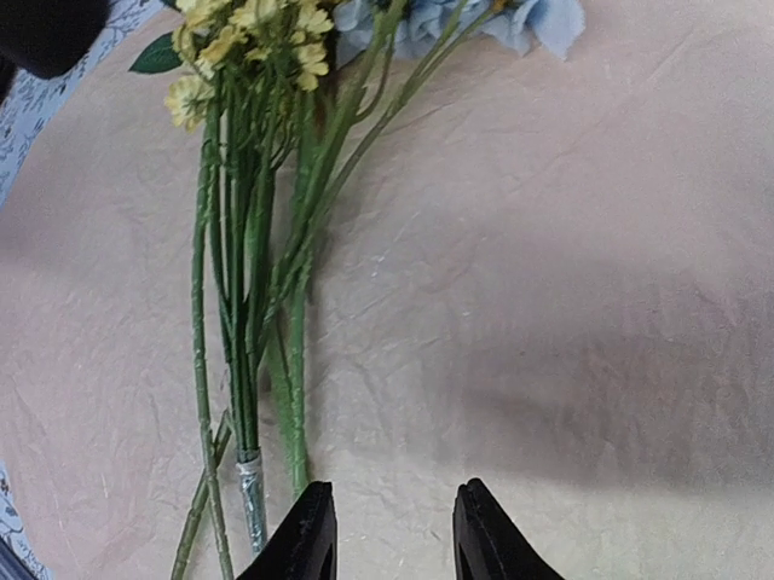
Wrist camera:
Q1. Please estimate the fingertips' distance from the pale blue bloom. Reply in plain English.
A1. Roughly 17.0 cm.

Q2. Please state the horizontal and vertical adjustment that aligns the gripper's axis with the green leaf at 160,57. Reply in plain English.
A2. Move the gripper 10.9 cm left and 12.1 cm up.

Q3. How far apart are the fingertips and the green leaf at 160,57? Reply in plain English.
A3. 20.4 cm from the fingertips.

